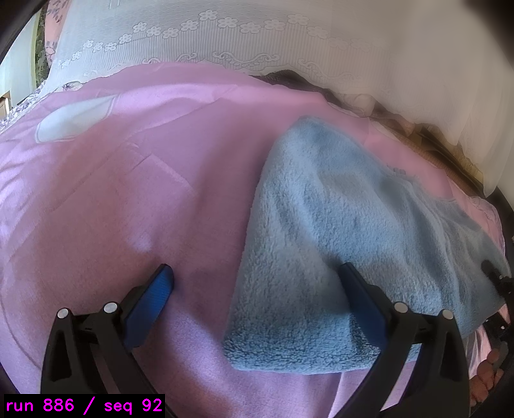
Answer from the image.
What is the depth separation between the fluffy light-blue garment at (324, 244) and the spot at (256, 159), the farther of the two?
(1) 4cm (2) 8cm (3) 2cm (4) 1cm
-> 2
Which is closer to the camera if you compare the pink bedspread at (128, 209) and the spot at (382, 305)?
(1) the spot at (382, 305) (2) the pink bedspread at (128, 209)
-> 1
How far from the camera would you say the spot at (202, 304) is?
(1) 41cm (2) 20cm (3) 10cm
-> 3
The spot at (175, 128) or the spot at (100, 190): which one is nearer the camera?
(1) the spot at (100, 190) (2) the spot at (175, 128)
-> 1
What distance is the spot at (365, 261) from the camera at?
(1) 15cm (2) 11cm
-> 2
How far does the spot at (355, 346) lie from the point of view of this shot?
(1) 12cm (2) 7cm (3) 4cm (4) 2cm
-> 2
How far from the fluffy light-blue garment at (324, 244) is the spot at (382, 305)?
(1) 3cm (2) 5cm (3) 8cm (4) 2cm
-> 2
